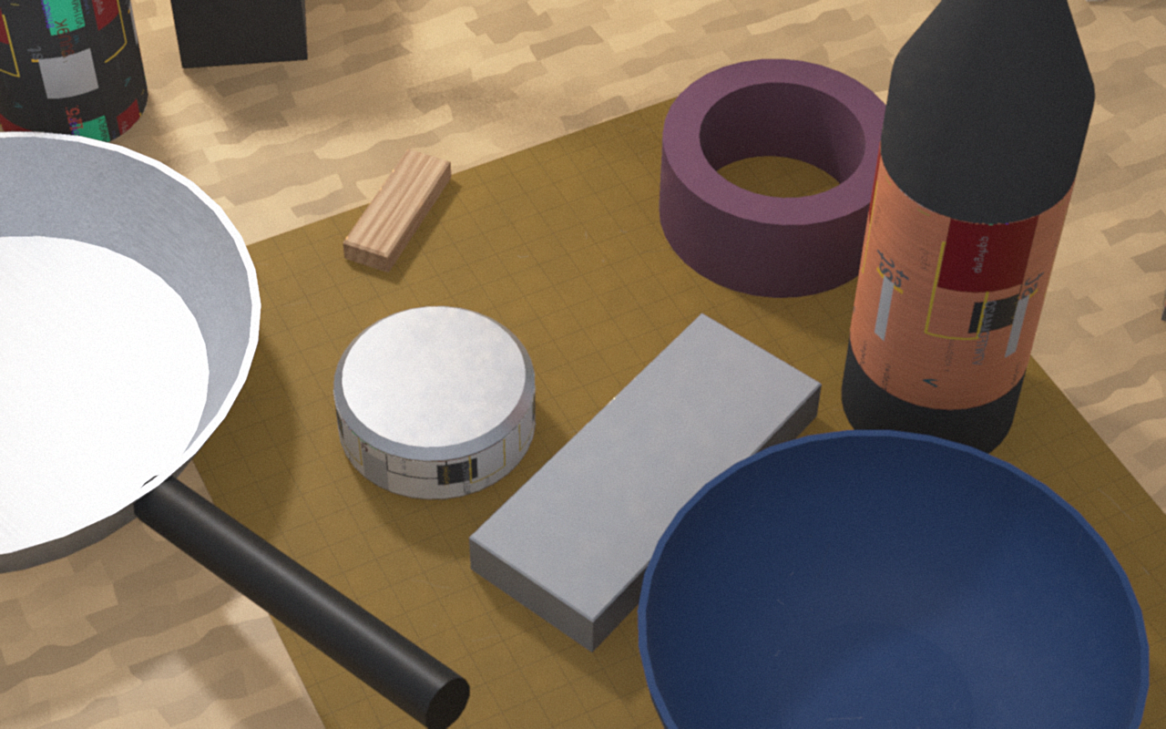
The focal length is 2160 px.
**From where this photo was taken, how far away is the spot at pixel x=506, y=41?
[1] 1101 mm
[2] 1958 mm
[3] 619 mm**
[1] 1101 mm

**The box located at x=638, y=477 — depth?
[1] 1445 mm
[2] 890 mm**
[2] 890 mm

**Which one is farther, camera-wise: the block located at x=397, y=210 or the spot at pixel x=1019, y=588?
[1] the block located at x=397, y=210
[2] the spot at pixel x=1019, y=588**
[1] the block located at x=397, y=210

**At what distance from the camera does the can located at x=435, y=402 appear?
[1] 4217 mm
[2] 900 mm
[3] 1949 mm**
[2] 900 mm

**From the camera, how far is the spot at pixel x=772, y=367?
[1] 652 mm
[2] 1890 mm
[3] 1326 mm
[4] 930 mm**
[4] 930 mm

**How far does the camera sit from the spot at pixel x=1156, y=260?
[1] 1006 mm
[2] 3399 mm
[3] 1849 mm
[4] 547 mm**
[1] 1006 mm

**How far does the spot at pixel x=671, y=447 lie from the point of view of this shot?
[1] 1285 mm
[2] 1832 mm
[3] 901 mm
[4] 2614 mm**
[3] 901 mm

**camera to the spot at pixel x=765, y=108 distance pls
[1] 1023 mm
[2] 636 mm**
[1] 1023 mm

